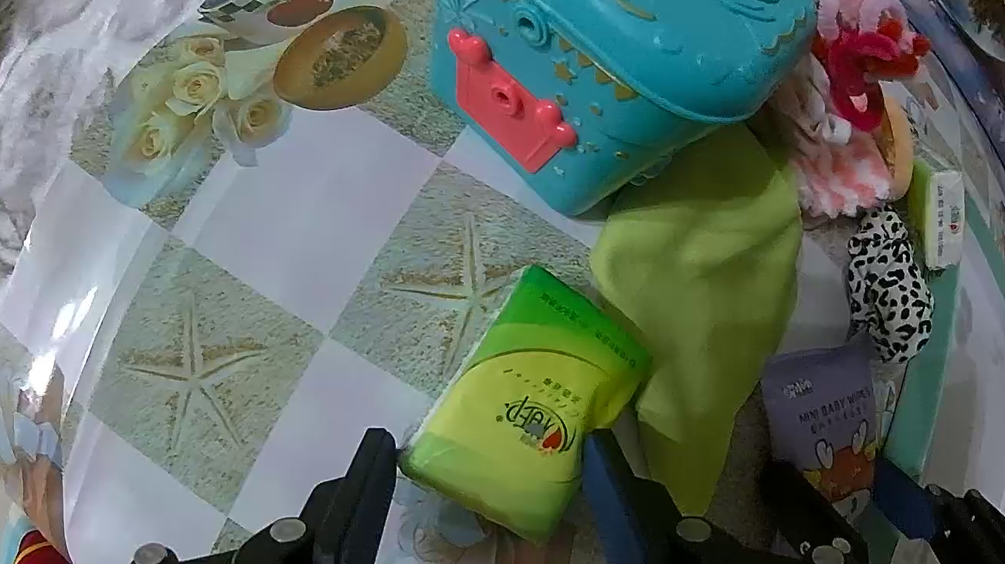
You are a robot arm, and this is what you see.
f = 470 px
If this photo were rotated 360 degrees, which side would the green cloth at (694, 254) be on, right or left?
Right.
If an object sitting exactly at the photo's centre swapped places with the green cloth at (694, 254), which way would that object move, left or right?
Right.
